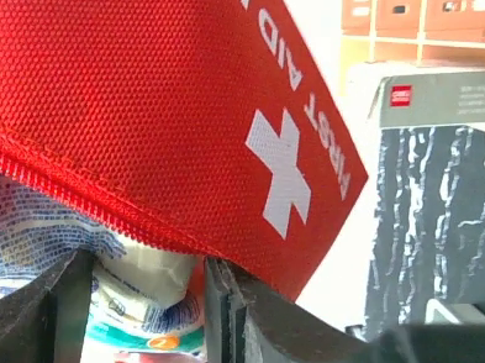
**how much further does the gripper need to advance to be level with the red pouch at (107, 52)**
1.5 cm

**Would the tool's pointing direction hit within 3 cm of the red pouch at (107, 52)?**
no

